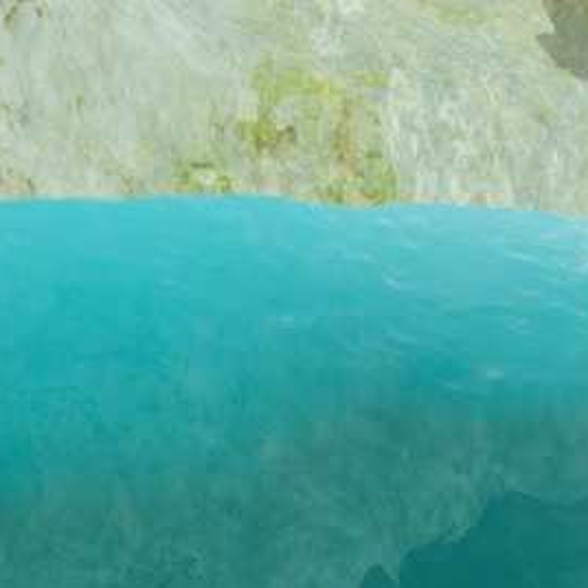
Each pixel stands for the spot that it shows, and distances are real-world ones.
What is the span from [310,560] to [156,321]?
6783 millimetres

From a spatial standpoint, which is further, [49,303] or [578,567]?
[578,567]

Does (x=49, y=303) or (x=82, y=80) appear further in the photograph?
(x=82, y=80)

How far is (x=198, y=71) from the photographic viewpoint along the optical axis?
2153 cm

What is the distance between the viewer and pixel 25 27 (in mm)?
19236

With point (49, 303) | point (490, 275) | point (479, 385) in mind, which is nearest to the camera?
point (49, 303)

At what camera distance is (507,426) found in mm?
20825

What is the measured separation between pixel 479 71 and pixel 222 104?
1054cm

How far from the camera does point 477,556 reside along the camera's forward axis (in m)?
20.0

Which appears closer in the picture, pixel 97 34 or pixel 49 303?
pixel 49 303

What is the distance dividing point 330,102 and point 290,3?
14.6 ft

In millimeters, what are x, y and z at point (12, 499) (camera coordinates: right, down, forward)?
(-5851, 4318, 14313)

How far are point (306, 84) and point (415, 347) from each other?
8774 millimetres

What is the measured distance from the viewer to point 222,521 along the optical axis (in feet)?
51.3

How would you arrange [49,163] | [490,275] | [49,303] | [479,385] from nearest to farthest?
[49,303] → [49,163] → [479,385] → [490,275]

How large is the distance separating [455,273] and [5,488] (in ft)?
50.1

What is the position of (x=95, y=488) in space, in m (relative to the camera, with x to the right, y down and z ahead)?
(-4.35, 4.32, 15.09)

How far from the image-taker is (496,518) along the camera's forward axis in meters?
20.6

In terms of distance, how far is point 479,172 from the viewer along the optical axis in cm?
2561

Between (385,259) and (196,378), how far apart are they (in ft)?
26.0

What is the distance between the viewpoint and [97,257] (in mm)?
17783

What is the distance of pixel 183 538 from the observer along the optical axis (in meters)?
15.1

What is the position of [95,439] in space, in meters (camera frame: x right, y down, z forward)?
(-4.34, 3.28, 15.32)
